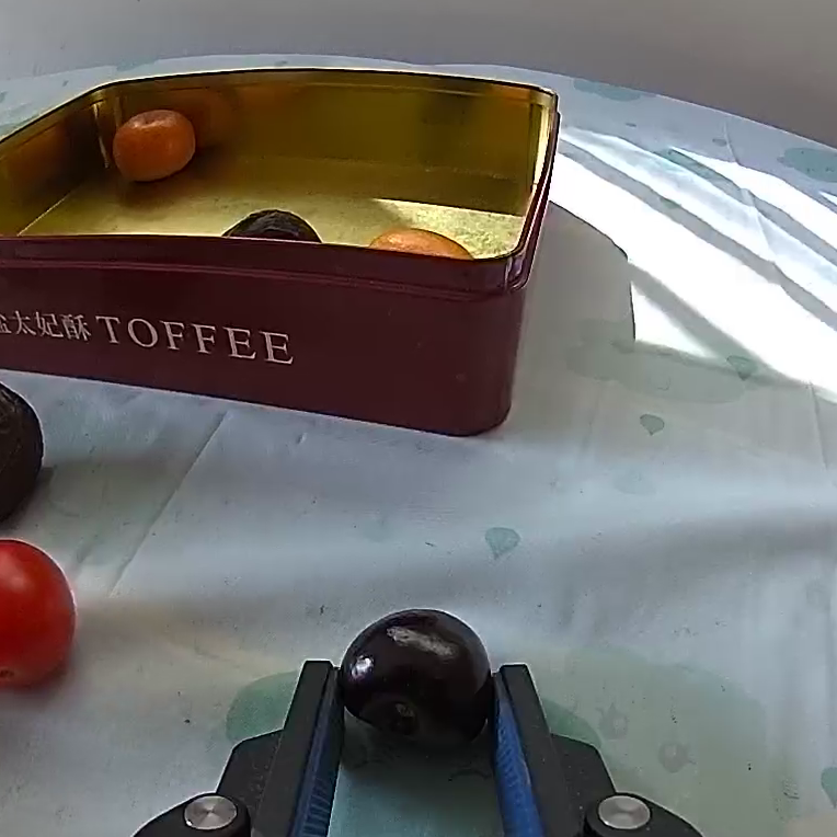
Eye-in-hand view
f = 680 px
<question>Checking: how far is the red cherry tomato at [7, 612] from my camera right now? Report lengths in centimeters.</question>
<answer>11.2 centimeters</answer>
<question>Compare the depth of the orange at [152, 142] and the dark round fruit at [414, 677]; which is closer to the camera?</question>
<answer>the dark round fruit</answer>
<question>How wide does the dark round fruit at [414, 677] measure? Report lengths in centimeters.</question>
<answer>2.6 centimeters</answer>
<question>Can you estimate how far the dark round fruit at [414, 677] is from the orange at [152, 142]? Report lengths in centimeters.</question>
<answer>29.0 centimeters</answer>
